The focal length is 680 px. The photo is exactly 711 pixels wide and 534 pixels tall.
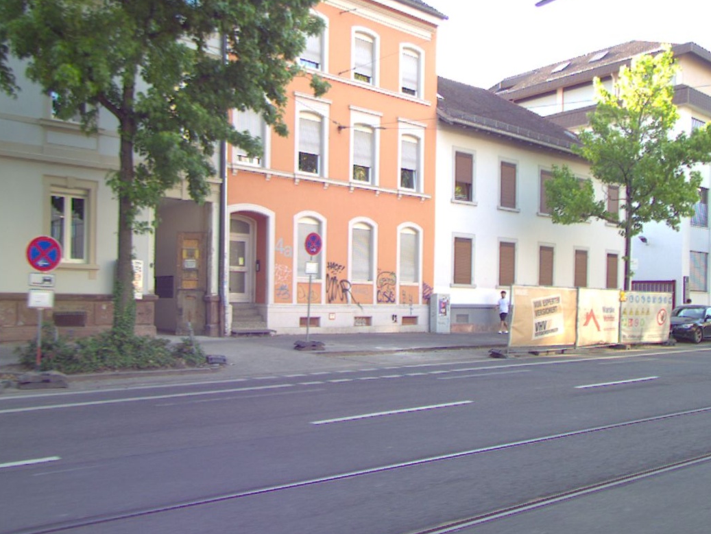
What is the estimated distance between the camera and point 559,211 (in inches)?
1035

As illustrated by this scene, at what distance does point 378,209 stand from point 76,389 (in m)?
15.0

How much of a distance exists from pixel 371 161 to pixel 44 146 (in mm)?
11190

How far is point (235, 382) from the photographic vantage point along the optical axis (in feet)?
37.4

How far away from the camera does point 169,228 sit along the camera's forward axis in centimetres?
2184

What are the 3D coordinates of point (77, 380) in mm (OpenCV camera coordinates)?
(-4872, 1909, 11522)

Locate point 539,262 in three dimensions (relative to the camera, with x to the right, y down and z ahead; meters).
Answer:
(8.19, -0.17, 30.74)

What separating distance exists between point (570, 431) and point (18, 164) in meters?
14.4

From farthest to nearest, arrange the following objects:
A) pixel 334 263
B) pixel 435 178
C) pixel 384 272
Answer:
pixel 435 178 → pixel 384 272 → pixel 334 263

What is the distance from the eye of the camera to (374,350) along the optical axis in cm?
1834

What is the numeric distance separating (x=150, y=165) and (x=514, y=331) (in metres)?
10.7

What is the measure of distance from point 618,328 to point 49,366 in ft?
63.0

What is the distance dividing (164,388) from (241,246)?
1119 centimetres

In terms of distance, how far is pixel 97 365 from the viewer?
12.4m

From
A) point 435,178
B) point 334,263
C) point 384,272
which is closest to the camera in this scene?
point 334,263

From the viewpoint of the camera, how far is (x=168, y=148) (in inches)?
490

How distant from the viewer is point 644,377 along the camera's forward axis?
43.2 ft

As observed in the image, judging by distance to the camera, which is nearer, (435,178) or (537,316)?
(537,316)

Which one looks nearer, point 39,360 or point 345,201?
point 39,360

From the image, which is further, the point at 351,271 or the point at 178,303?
the point at 351,271

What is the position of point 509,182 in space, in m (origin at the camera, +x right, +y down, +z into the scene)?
(6.52, -3.41, 29.36)

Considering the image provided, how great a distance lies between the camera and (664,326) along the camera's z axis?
91.0 ft

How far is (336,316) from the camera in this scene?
22.8 meters
